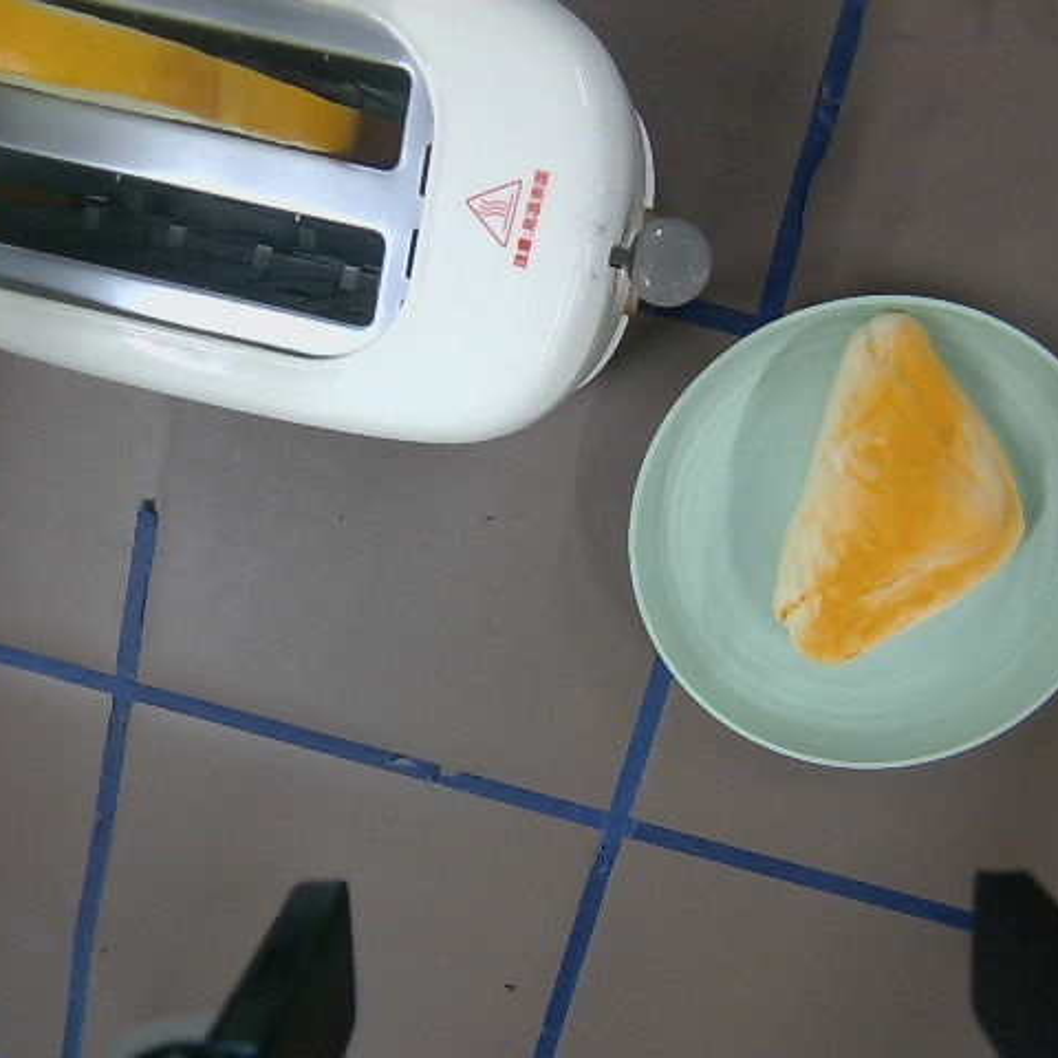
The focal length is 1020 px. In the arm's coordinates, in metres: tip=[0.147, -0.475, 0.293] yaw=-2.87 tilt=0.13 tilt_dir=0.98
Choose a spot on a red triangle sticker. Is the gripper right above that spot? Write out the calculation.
Red triangle sticker: pixel (494, 208)
Spot straight below the gripper: (675, 545)
Offset right in the picture ≈ -0.046 m
Offset up in the picture ≈ 0.123 m
Picture right, in the arm's axes = (cos(yaw), sin(yaw)) = (cos(-2.87), sin(-2.87)) = (-0.963, -0.268)
Picture up, in the arm's axes = (-sin(yaw), cos(yaw)) = (0.268, -0.963)
Move = offset right * picture right + offset up * picture up = -0.046 * (-0.963, -0.268) + 0.123 * (0.268, -0.963) = (0.077, -0.106) m
Target = tip + move = (0.147, -0.475) + (0.077, -0.106) = (0.224, -0.581) m
Distance to move = sqrt(0.077^2 + (-0.106)^2) = 0.131 m
Lined up (within 0.02 m)? 0.131 >= 0.02, so no
